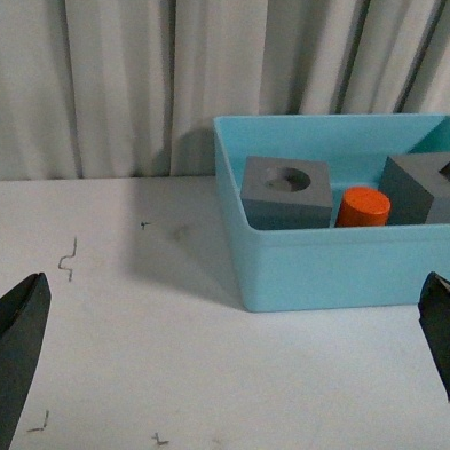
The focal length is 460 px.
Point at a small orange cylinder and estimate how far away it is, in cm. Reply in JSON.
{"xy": [365, 206], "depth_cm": 43.9}
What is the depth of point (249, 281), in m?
0.407
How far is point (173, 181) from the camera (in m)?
0.631
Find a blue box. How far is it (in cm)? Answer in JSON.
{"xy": [300, 269], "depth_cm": 39.1}
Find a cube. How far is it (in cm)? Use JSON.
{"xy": [284, 192], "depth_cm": 45.1}
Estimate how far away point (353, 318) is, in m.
0.425
